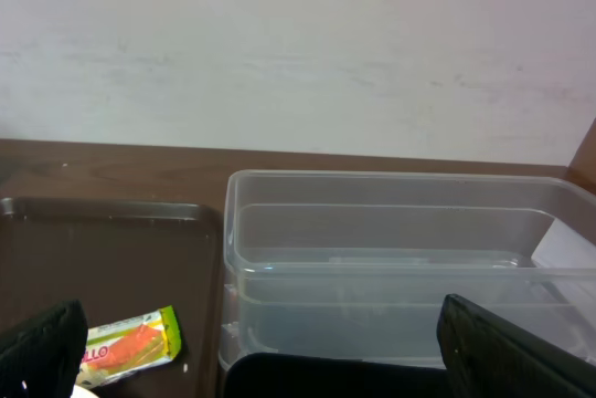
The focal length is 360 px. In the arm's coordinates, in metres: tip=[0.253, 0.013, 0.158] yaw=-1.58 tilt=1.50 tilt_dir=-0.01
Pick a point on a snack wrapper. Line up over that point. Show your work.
Snack wrapper: at (134, 344)
Spot straight below the gripper: below the image
Error right in the image: about -0.088 m
Error up in the image: about 0.113 m
Image right, in the arm's axes = (cos(yaw), sin(yaw)) = (cos(-1.58), sin(-1.58)) = (-0.009, -1.000)
Image up, in the arm's axes = (-sin(yaw), cos(yaw)) = (1.000, -0.009)
Move = error right * image right + error up * image up = -0.088 * (-0.009, -1.000) + 0.113 * (1.000, -0.009) = (0.114, 0.087) m
Target = tip + move = (0.253, 0.013) + (0.114, 0.087) = (0.367, 0.100) m
Length of the move = sqrt(0.114^2 + 0.087^2) = 0.143 m
Already lined up (within 0.02 m)? 0.143 >= 0.02, so no
